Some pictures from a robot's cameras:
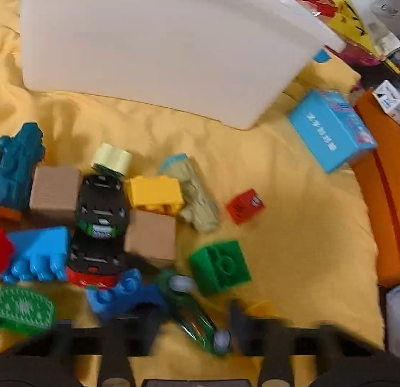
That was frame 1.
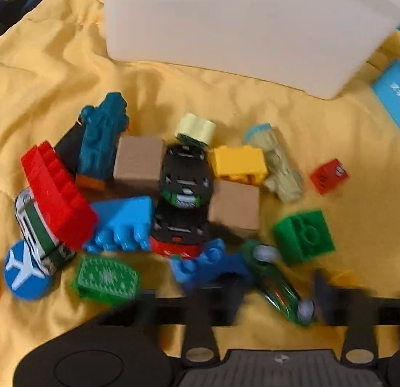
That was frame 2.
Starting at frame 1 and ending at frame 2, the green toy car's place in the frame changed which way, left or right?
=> right
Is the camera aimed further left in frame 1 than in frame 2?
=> no
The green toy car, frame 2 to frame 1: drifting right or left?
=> left
